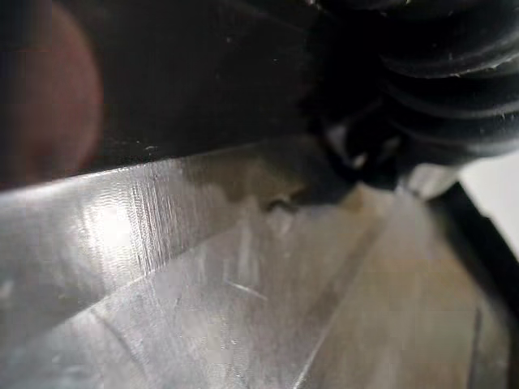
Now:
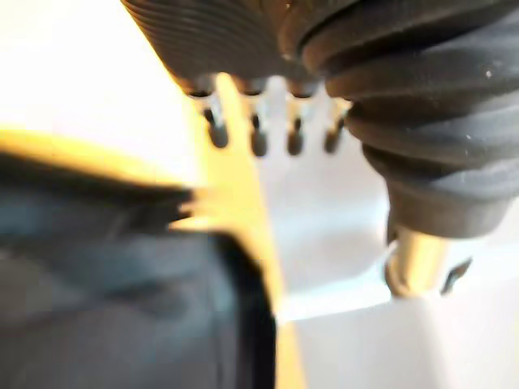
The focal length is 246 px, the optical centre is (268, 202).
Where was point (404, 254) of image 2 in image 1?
moved
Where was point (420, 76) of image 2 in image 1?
moved
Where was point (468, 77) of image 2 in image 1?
moved
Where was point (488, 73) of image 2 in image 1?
moved
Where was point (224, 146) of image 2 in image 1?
moved
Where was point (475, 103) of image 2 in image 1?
moved
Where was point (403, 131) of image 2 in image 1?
moved
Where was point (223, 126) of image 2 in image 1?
moved
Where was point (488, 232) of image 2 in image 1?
moved
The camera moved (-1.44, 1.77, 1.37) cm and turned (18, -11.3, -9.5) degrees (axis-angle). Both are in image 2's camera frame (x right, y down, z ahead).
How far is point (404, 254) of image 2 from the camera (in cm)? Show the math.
Same point in image 1: it moved, so can't triangulate
Estimated depth ≈ 11.2 cm
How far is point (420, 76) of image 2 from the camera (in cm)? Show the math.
Same point in image 1: it moved, so can't triangulate
Estimated depth ≈ 6.5 cm
